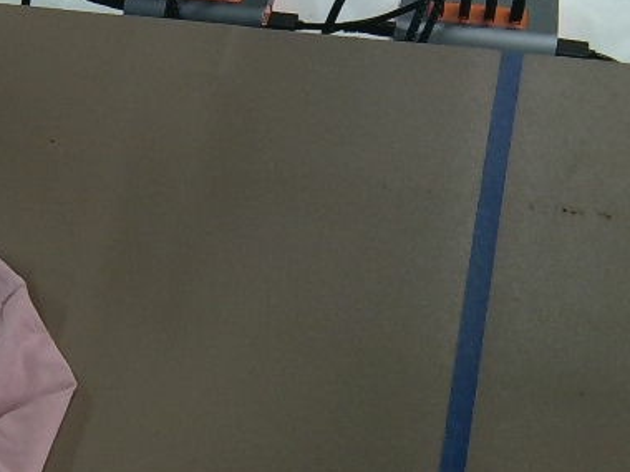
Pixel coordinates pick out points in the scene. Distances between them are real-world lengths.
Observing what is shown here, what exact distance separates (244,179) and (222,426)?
0.116m

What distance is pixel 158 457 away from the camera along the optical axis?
32.0cm

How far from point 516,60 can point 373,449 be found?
0.196 metres

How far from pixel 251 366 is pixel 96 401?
0.231 feet

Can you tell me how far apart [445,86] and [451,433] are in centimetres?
16.3

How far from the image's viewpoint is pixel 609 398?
32.2 centimetres

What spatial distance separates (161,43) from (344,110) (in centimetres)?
10.3

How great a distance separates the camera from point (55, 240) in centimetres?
35.9

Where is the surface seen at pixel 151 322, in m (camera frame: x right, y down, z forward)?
(-0.074, 0.039, 0.342)

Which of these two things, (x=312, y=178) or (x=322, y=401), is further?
(x=312, y=178)

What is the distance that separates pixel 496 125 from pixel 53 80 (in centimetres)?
22.3

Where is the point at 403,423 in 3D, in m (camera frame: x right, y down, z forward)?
(0.036, 0.078, 0.322)

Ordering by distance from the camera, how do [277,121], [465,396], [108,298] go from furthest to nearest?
[277,121] → [108,298] → [465,396]

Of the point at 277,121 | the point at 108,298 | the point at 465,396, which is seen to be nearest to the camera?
the point at 465,396

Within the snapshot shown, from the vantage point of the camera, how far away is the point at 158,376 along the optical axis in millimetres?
333

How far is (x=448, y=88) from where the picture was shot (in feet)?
1.235

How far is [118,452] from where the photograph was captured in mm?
322

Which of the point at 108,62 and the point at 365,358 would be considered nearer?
the point at 365,358

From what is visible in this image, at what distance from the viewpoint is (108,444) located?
12.73 inches

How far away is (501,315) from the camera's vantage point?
33.6cm

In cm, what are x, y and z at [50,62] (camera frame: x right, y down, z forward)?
(-13.9, -9.2, 39.5)

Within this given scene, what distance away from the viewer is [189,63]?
1.279 ft

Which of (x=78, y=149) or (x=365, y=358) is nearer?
(x=365, y=358)
